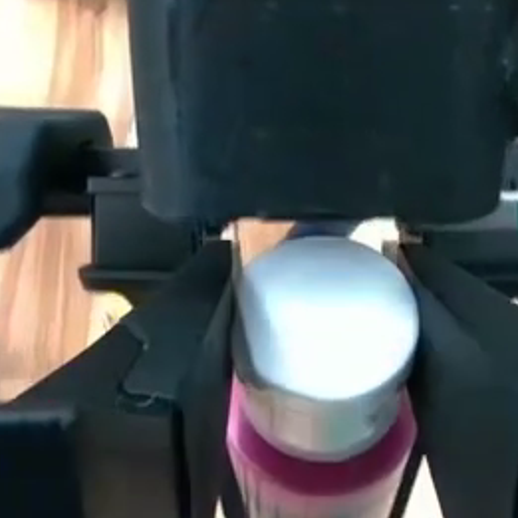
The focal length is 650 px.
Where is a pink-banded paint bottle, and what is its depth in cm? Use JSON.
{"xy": [322, 429], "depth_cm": 8.9}
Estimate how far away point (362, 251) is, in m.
0.10
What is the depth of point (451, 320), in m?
0.08
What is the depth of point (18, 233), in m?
0.13
